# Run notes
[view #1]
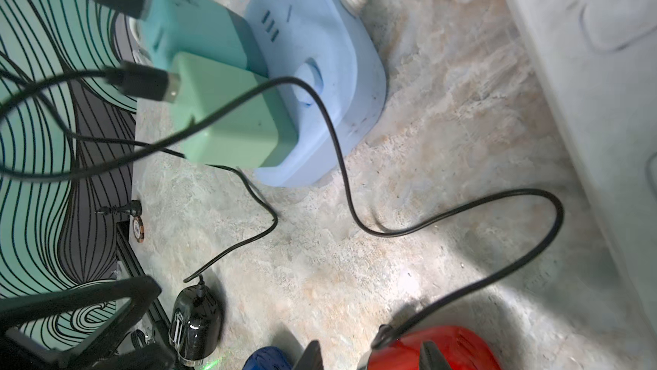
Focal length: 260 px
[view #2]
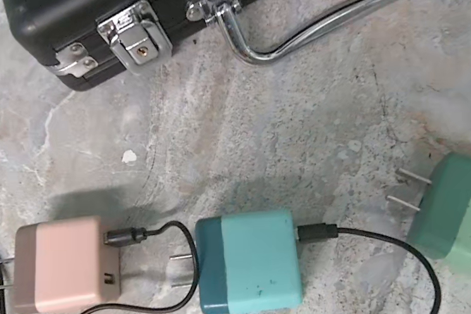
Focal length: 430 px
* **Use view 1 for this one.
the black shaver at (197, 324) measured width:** 50 millimeters
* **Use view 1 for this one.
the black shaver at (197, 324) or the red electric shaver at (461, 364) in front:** the red electric shaver
